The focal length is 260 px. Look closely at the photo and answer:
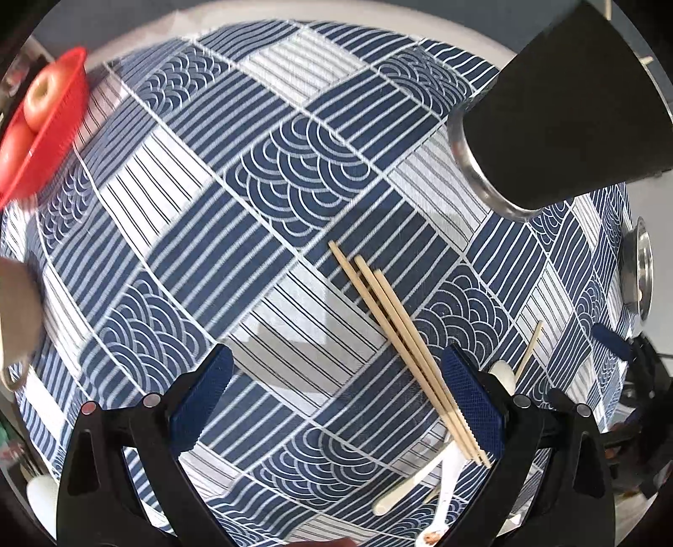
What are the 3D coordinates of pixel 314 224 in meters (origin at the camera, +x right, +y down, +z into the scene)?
(-0.012, -0.029, 0.151)

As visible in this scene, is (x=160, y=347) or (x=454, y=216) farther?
(x=454, y=216)

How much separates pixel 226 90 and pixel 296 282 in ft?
0.505

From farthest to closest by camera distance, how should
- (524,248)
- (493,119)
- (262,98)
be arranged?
(524,248), (262,98), (493,119)

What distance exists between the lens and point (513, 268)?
0.169m

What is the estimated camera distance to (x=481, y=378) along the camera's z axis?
0.078 meters

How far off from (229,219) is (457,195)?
0.153 m

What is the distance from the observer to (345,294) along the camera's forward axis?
0.152m

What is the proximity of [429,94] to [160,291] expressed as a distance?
0.247m

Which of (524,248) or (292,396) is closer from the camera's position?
(292,396)

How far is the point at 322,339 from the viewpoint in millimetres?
150

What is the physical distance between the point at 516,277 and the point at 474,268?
0.151ft

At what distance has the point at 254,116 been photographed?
0.485 ft

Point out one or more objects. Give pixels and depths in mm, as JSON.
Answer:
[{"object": "blue-and-white patterned tablecloth", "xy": [261, 177], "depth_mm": 148}]

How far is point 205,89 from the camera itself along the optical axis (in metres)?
0.143

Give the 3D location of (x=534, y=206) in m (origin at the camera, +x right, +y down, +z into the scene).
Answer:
(0.154, -0.052, 0.150)

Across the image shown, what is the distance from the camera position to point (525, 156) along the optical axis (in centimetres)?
11.3

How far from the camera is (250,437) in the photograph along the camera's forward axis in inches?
5.58
